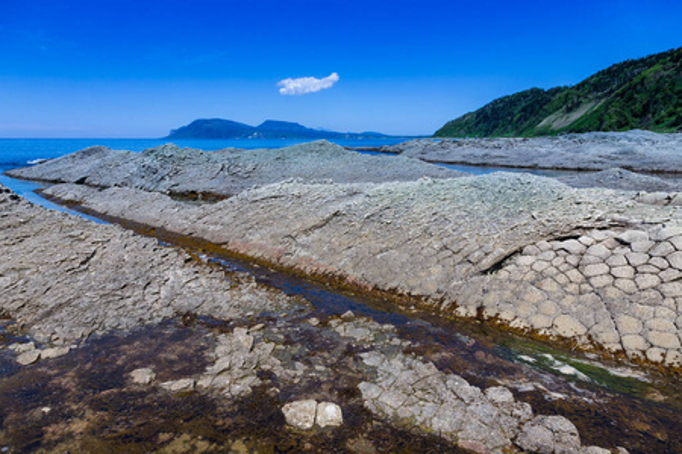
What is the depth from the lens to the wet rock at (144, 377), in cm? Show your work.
Edges: (130, 377), (156, 375)
True size across the line of sight ~ 40.0 cm
Size in pixels = sqrt((156 - 130)**2 + (377 - 375)**2) = 26 px
Focal length ~ 400 px
Depth = focal length * true size / size in pixels = 400 * 40.0 / 26 = 615.4 cm
